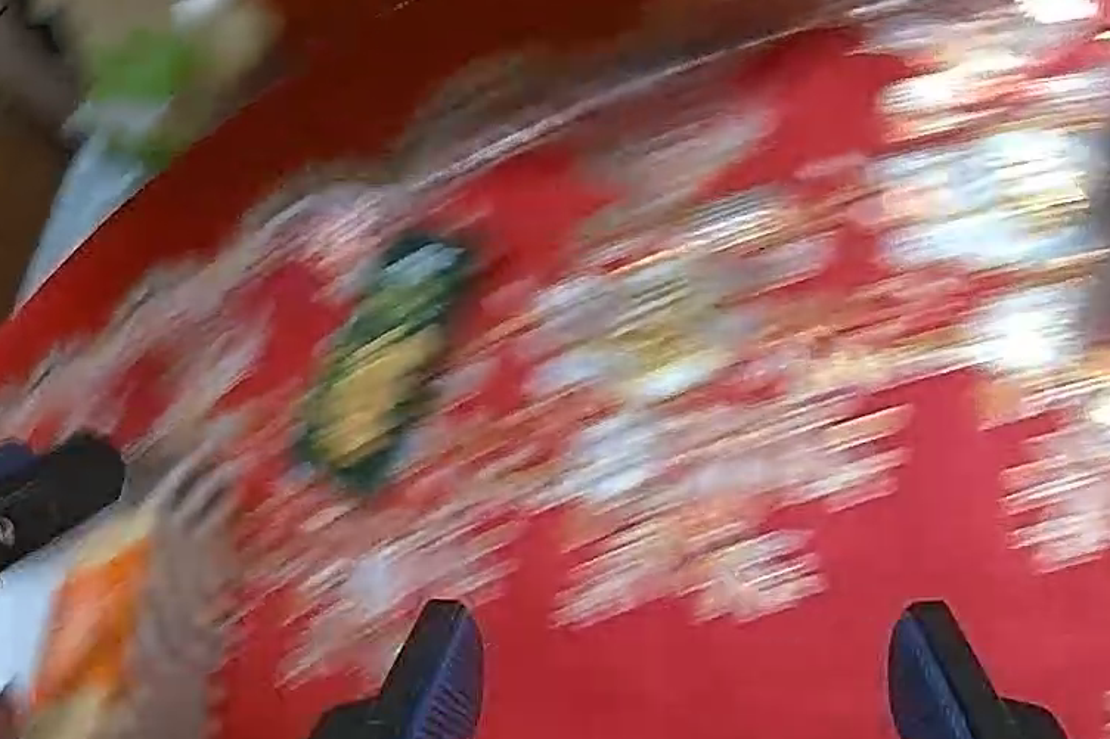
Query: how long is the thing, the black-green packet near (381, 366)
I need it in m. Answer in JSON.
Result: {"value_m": 0.089}
